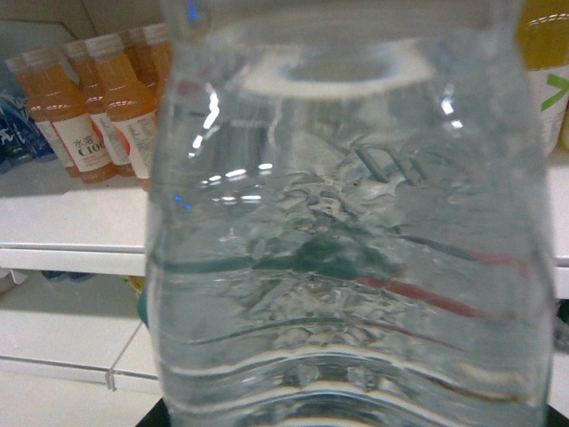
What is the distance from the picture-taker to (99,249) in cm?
42.2

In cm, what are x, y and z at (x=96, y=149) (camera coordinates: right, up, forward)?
(-30.4, 11.6, 55.0)

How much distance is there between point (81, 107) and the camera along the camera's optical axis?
1.707 ft

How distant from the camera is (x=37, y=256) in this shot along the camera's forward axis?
1.463 ft

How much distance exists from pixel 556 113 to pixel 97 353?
807 mm

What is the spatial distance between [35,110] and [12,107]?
19.0cm

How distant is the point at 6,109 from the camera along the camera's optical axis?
0.671 metres

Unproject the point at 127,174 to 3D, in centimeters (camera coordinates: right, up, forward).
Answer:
(-26.2, 7.8, 56.3)

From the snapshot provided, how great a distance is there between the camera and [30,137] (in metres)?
0.709

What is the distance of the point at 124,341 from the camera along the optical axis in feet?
2.289

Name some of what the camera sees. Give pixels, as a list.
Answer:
- water bottle (356, 249)

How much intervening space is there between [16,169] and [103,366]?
1.474ft

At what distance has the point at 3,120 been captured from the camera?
71.3 cm

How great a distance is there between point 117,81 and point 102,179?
192 millimetres

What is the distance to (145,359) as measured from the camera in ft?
2.142
